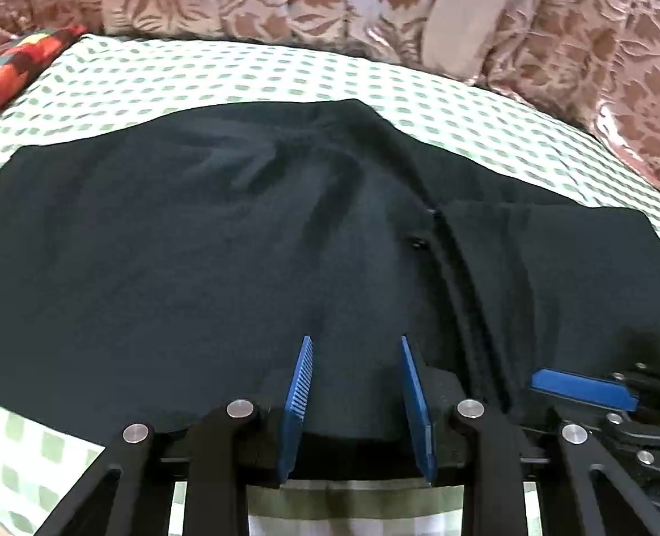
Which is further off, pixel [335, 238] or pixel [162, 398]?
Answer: Pixel [335, 238].
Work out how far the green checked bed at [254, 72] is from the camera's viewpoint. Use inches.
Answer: Depth: 13.3 inches.
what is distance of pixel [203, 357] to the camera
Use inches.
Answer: It's roughly 5.3 inches from the lens.
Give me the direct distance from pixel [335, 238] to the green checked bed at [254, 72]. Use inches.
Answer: I get 10.7 inches.
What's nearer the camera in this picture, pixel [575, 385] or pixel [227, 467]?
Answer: Pixel [227, 467] is nearer.
